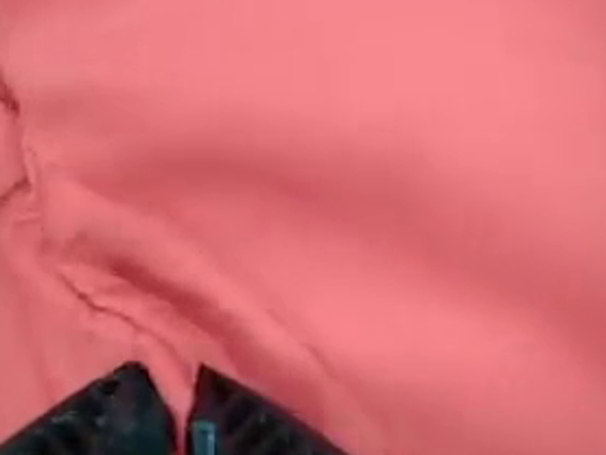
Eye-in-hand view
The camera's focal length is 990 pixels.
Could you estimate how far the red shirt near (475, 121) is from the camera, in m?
around 0.129 m

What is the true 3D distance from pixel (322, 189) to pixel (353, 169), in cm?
around 0.5 cm

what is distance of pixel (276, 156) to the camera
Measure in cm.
around 12.9 cm

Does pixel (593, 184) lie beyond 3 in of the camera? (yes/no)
yes

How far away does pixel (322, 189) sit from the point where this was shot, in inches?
around 5.2 in

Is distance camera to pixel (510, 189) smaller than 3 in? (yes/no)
no

